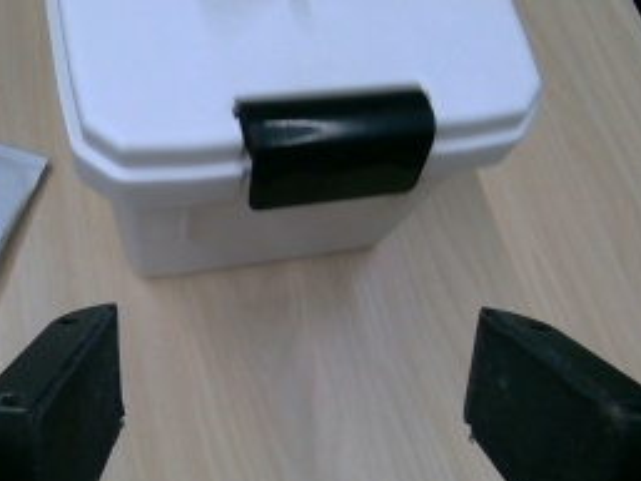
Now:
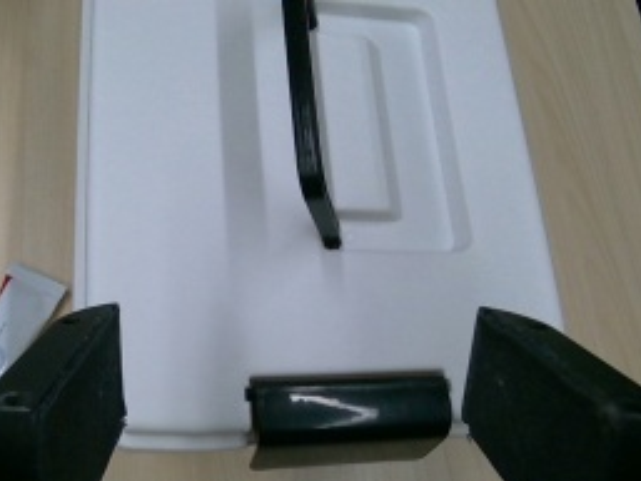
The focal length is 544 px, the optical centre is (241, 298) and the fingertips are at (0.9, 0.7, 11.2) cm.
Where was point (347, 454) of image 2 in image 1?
[340, 184]
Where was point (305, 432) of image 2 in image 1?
[296, 149]
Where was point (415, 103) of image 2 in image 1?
out of view
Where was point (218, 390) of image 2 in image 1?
[207, 110]
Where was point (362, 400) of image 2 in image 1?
[347, 112]
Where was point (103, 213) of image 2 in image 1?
out of view
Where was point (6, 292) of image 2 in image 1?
out of view
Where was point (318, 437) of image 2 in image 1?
[309, 161]
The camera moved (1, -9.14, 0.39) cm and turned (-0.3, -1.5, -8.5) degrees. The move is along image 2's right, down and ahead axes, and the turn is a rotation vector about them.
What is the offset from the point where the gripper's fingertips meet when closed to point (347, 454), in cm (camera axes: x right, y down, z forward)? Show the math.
Same point in image 1: (340, 184)
Lens distortion: small
With the camera's turn undone = (340, 184) rotated by (0.3, 1.5, 8.5) degrees = (371, 197)
Shift in y = 197 - 454 = -257 px
Pixels from centre = 197 - 298 = -101 px
Depth = (focal length * move down - pixels from centre * move ahead) / shift = (544 * (-9.14) - (-101) * 0.39) / (-257) = (-4972.16 - (-39.39)) / (-257) = -4932.77 / (-257) = 19.2 cm
Right of the camera = (x - centre x) * depth / focal length = (347 - 241) * 19.2 / 544 = 3.7 cm
Down from the camera = (y - centre y) * depth / focal length = (454 - 298) * 19.2 / 544 = 5.5 cm
From the fingertips = (right, down, depth) - fingertips = (3.7, 5.5, 19.2) - (0.9, 0.7, 11.2) = (2.8, 4.8, 8.0) cm
Between the fingers? no
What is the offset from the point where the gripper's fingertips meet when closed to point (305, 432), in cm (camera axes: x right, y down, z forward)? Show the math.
Same point in image 1: (296, 149)
Lens distortion: small
With the camera's turn undone = (296, 149) rotated by (0.3, 1.5, 8.5) degrees = (332, 156)
Shift in y = 156 - 432 = -276 px
Pixels from centre = 156 - 298 = -142 px
Depth = (focal length * move down - pixels from centre * move ahead) / shift = (544 * (-9.14) - (-142) * 0.39) / (-276) = (-4972.16 - (-55.38)) / (-276) = -4916.78 / (-276) = 17.8 cm
Right of the camera = (x - centre x) * depth / focal length = (305 - 241) * 17.8 / 544 = 2.1 cm
Down from the camera = (y - centre y) * depth / focal length = (432 - 298) * 17.8 / 544 = 4.4 cm
From the fingertips = (right, down, depth) - fingertips = (2.1, 4.4, 17.8) - (0.9, 0.7, 11.2) = (1.2, 3.7, 6.6) cm
Between the fingers? no
